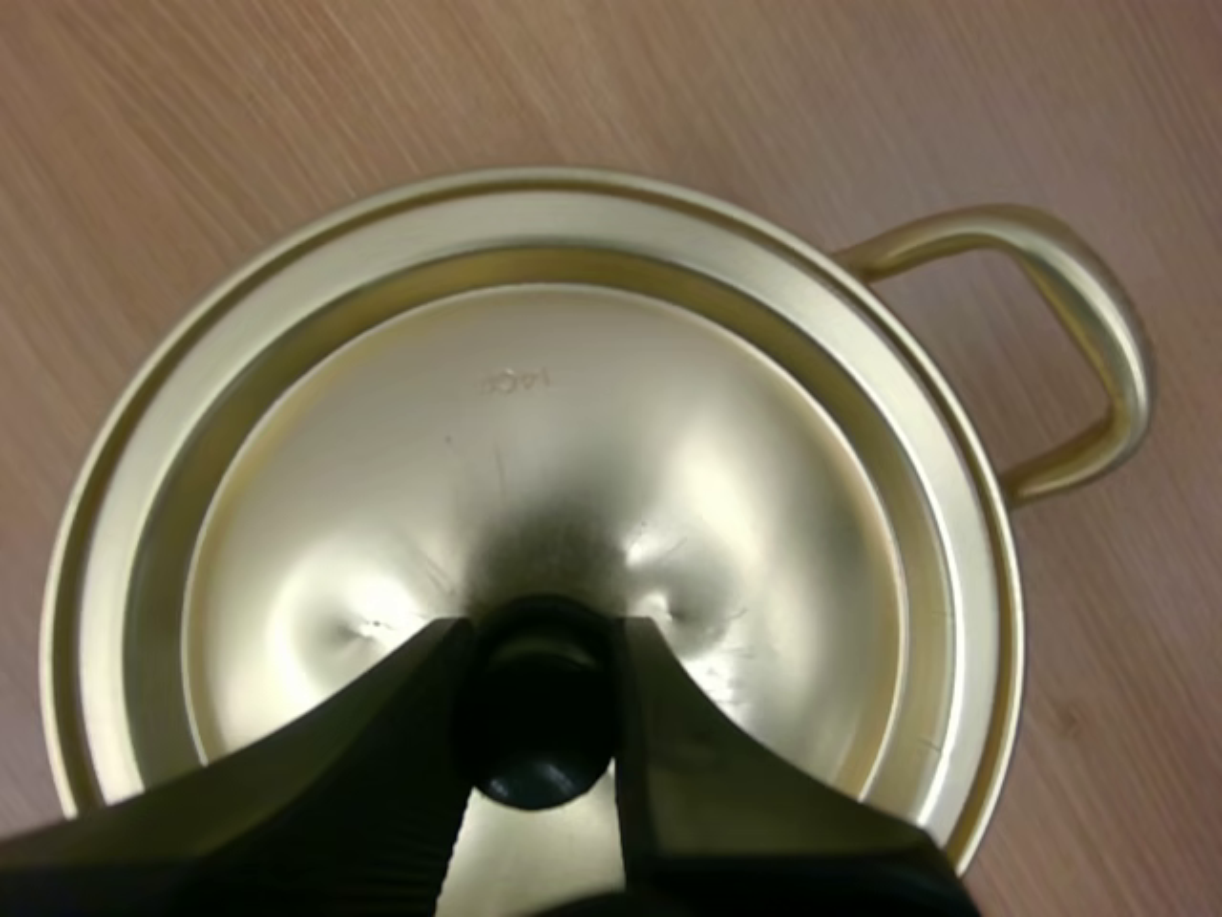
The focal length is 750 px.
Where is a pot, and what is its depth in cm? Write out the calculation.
Pixel: (489, 390)
Endpoints: (80, 476), (1010, 534)
Size in pixels = sqrt((1010 - 80)^2 + (534 - 476)^2) = 932 px
Real size: about 16.6 cm
Distance from the camera = focal length * real size / size in pixels = 750 * 16.6 / 932 = 13.4 cm
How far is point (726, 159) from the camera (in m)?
0.20
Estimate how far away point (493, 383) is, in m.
0.13
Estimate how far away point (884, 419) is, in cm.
13.6
